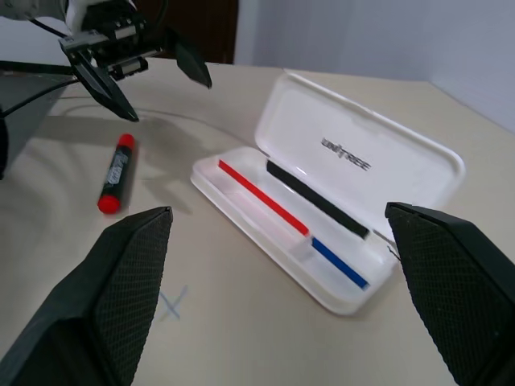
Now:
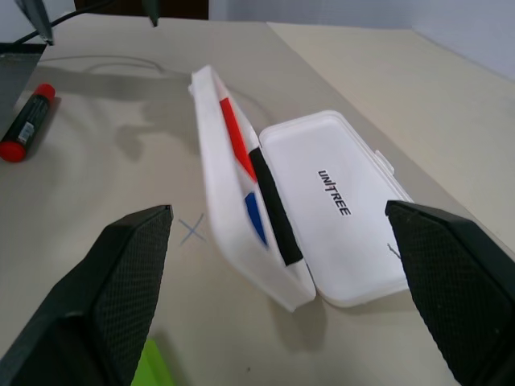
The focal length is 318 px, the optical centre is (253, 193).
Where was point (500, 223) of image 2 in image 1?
hidden
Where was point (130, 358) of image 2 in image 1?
on the gripper
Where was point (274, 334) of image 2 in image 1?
out of view
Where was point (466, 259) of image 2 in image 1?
on the gripper
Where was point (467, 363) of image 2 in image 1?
on the gripper
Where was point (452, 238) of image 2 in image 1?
on the gripper
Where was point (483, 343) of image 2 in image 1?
on the gripper
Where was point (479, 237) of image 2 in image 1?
on the gripper
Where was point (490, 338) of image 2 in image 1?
on the gripper
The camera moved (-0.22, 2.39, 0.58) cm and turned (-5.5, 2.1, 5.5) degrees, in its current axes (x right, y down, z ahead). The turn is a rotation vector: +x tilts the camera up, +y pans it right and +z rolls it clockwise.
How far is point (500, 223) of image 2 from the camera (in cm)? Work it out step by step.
Match in image 1: hidden, so can't triangulate
Depth ≈ 26.8 cm
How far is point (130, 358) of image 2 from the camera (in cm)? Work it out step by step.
Match in image 1: it moves with the camera, so can't triangulate
Depth ≈ 7.0 cm
